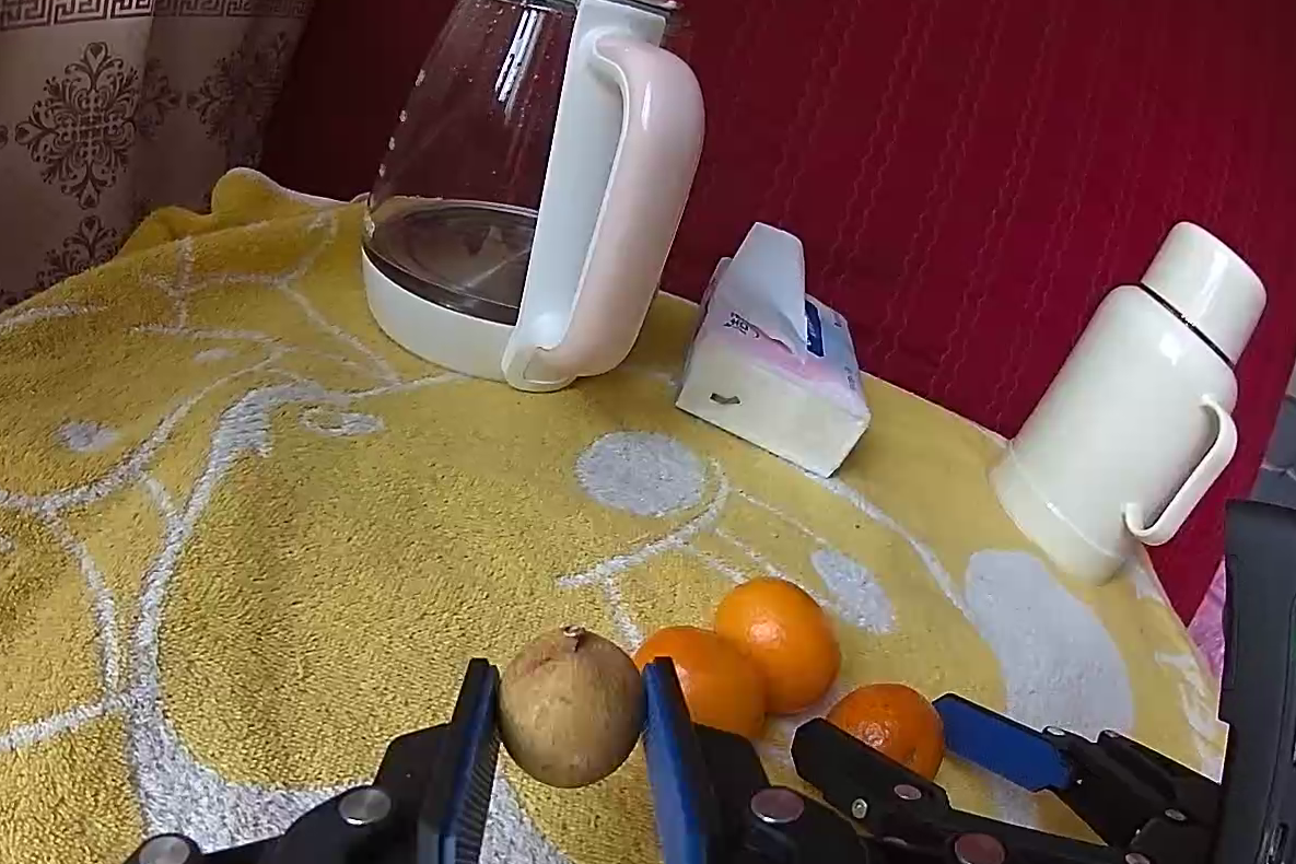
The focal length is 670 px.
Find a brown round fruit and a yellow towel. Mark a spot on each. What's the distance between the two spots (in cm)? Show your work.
Brown round fruit: at (573, 690), depth ≈ 10.8 cm
Yellow towel: at (178, 541), depth ≈ 17.4 cm
Difference across the image ≈ 11.7 cm
Depth difference = 17.4 − 10.8 = 6.6 cm
Distance = √(difference across the image² + depth difference²) = √(11.7² + 6.6²) = 13.4 cm
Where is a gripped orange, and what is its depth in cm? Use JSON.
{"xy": [773, 621], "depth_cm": 19.5}
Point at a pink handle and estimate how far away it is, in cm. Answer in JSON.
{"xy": [664, 103], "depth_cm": 18.8}
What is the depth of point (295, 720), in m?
0.157
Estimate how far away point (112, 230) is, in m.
0.478
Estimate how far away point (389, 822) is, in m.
0.077
